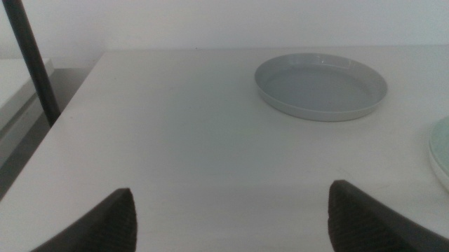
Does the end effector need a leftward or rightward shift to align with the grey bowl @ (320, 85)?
right

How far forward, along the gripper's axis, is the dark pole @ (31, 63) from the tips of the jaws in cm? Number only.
30.3

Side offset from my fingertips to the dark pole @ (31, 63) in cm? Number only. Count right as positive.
-24.4

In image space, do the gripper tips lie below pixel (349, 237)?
no

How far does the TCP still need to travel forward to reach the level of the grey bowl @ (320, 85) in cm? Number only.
37.5

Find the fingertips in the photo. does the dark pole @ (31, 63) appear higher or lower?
higher

